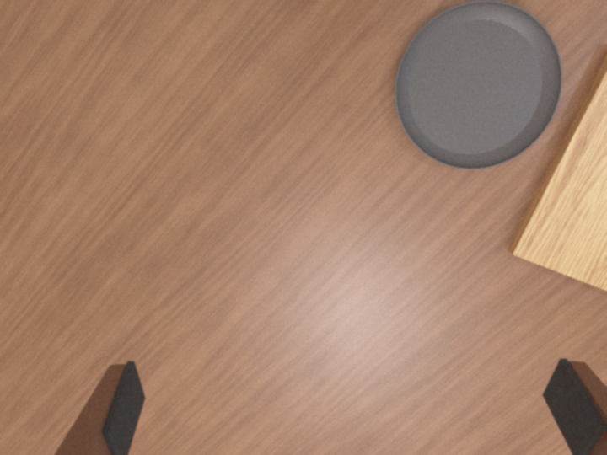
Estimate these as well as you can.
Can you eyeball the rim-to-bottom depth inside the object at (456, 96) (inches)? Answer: 0.4
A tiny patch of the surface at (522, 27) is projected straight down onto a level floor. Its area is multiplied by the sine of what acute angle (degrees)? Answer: 60
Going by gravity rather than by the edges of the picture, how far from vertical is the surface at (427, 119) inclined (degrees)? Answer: 90
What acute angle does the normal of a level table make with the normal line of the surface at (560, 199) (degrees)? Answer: 0
